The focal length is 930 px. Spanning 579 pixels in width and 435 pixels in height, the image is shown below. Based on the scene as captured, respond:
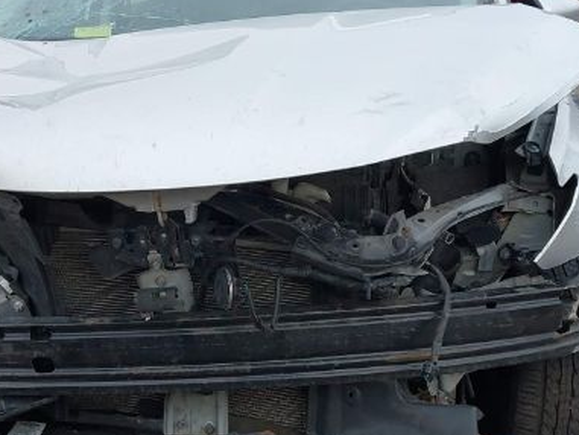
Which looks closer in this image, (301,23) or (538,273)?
(538,273)

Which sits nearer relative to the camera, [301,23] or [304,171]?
[304,171]

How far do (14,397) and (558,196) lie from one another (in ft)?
4.50

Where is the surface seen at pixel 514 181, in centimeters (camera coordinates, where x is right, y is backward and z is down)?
(53, -226, -8)

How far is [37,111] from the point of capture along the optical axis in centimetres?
209

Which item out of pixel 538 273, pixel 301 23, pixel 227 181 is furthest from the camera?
pixel 301 23

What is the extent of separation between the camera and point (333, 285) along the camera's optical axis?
2.09 metres

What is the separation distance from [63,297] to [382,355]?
0.77 m

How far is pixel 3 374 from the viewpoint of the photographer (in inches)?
82.6

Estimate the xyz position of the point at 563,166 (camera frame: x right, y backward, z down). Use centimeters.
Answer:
(62, -219, -12)

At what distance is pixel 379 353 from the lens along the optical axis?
6.80 feet

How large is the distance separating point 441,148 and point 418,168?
0.17 m

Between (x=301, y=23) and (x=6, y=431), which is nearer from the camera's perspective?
(x=6, y=431)

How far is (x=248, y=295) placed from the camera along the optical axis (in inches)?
80.6

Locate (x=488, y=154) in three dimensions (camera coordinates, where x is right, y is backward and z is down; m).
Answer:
(0.48, -2.31, -0.15)

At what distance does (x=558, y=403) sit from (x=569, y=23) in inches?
43.3

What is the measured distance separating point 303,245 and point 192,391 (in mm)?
431

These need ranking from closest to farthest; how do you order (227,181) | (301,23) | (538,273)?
(227,181)
(538,273)
(301,23)

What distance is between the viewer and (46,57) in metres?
2.64

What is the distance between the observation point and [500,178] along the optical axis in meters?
2.32

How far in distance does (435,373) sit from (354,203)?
43cm

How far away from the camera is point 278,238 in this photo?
205cm

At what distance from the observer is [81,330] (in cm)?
207
